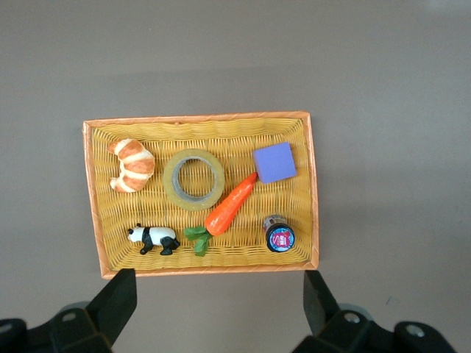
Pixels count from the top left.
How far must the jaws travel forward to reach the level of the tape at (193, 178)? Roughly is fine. 16in forward.
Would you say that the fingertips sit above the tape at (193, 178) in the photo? No.
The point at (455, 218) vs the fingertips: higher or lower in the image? The point at (455, 218) is higher in the image.
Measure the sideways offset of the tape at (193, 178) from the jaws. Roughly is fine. 3in left, approximately.
